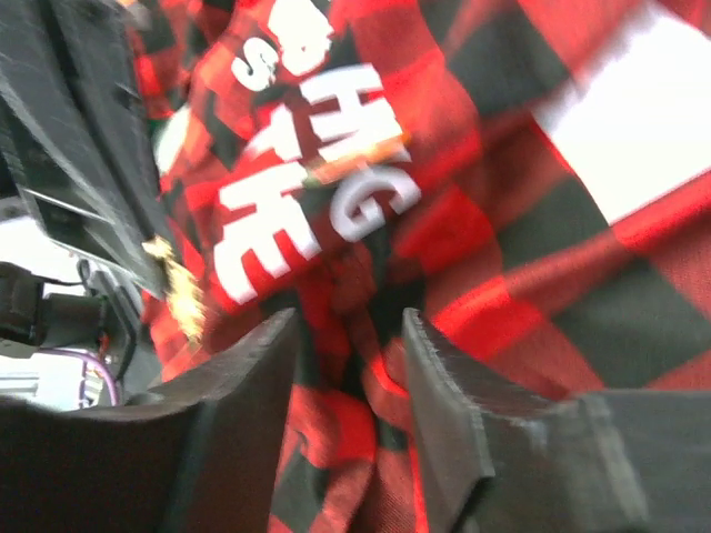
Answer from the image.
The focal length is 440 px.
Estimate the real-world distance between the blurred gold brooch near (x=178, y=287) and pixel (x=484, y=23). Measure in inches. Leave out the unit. 6.2
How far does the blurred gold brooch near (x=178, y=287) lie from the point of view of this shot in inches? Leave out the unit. 6.9
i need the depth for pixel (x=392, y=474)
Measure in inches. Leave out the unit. 7.7
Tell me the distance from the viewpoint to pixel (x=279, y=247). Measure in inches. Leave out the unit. 6.5
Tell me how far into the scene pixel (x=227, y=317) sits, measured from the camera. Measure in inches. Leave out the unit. 6.7
